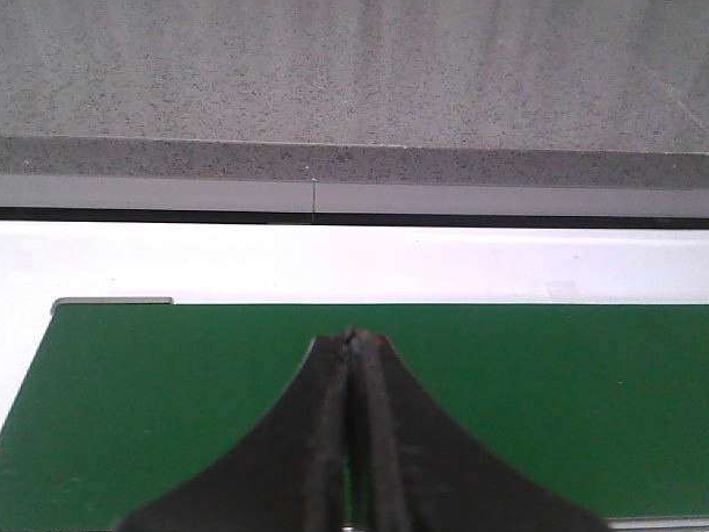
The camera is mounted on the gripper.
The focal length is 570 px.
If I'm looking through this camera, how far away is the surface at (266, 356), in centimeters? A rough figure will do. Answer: 36 centimeters
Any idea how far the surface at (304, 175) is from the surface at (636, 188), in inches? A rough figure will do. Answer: 12 inches
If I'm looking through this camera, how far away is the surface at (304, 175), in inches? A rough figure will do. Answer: 20 inches
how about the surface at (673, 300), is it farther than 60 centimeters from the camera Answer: nope
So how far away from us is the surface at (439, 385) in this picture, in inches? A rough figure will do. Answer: 14 inches
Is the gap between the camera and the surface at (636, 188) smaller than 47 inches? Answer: yep
